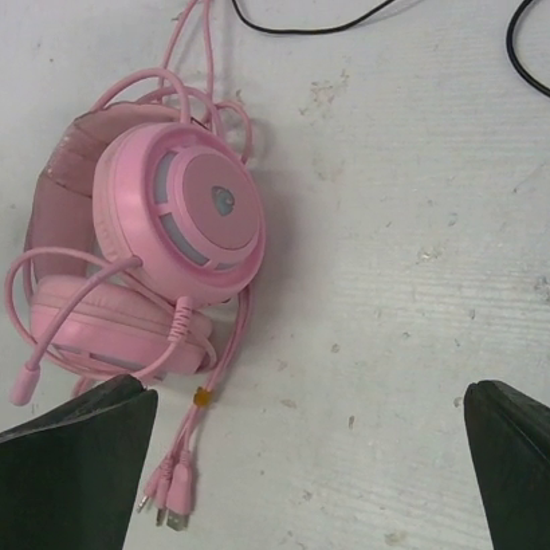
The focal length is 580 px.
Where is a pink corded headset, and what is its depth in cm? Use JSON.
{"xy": [145, 195], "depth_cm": 28.0}
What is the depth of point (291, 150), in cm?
37.1
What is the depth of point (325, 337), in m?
0.346
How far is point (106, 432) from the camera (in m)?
0.117
